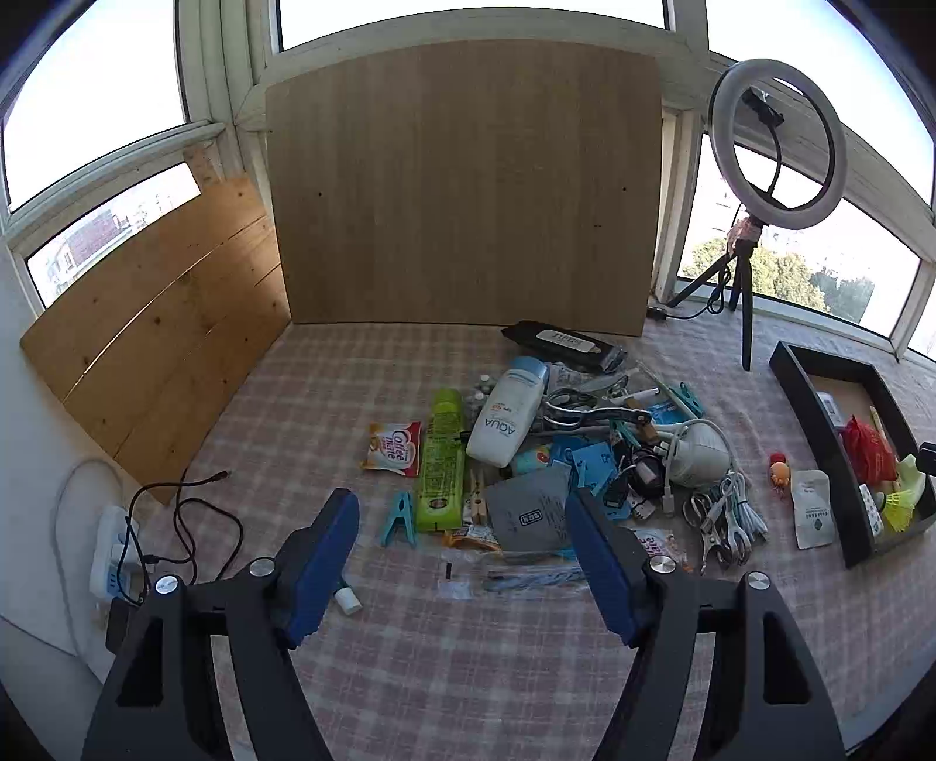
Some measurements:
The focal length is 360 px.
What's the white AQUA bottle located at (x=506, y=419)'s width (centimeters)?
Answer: around 4.7 cm
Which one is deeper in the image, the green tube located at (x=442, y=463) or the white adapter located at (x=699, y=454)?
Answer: the green tube
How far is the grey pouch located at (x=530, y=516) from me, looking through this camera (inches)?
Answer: around 11.0 in
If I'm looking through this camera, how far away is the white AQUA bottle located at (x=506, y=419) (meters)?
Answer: around 0.312 m
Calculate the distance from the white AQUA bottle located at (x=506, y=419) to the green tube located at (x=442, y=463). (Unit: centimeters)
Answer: around 7.5 cm
